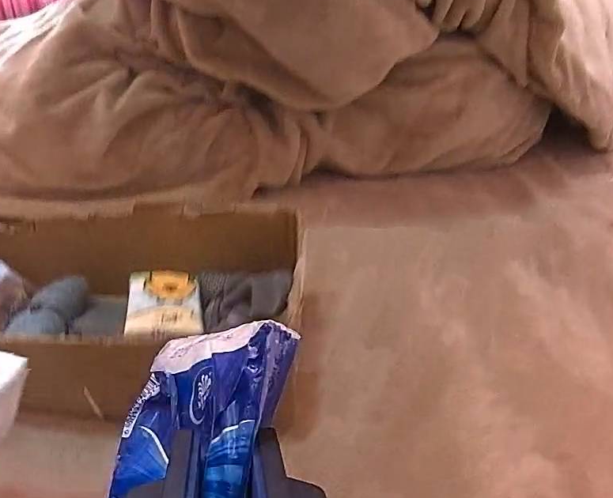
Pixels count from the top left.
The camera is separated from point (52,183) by 448 mm.
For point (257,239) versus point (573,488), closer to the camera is point (573,488).
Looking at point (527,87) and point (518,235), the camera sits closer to point (518,235).
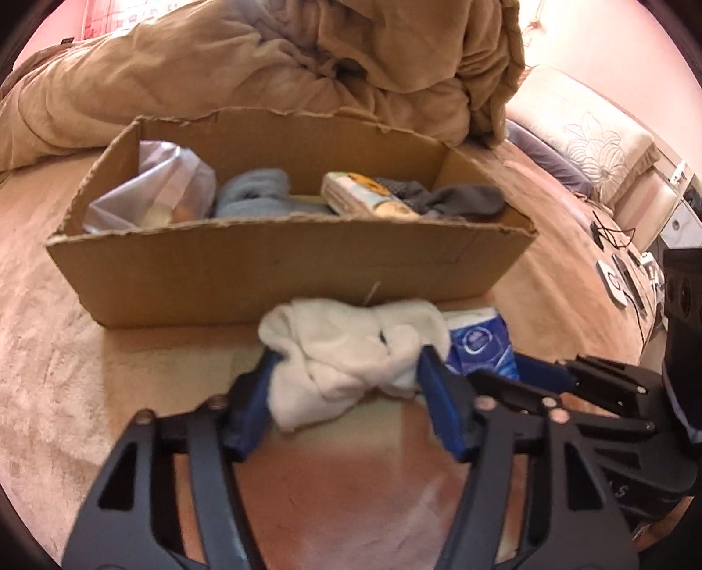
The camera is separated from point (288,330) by 104 mm.
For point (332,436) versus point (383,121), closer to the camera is point (332,436).
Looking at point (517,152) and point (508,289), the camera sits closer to point (508,289).
